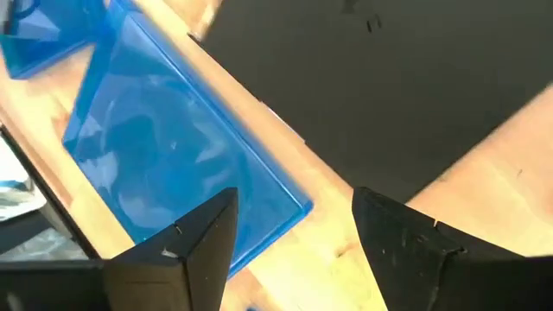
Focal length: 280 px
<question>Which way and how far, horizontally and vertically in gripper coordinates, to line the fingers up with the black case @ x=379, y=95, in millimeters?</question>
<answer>34 to the right, 38 up</answer>
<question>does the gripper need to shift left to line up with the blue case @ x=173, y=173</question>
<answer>Yep</answer>
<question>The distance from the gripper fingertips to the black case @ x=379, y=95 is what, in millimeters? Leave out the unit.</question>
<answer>57</answer>
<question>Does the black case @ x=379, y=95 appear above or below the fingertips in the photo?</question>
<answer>Above</answer>
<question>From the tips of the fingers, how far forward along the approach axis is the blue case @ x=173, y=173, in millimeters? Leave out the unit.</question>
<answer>81</answer>
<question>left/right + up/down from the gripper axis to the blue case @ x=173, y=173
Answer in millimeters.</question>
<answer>81 to the left, 23 down</answer>
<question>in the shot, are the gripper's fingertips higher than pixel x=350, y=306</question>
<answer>Yep</answer>
